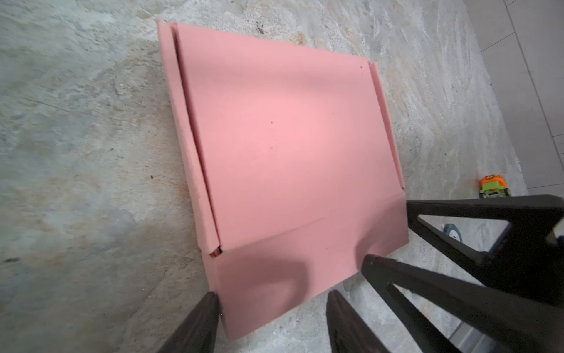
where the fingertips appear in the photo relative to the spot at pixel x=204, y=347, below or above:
above
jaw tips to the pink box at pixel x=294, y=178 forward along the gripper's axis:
40 mm
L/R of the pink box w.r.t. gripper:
right
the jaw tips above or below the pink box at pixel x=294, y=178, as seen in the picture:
below
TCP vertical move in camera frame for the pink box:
up
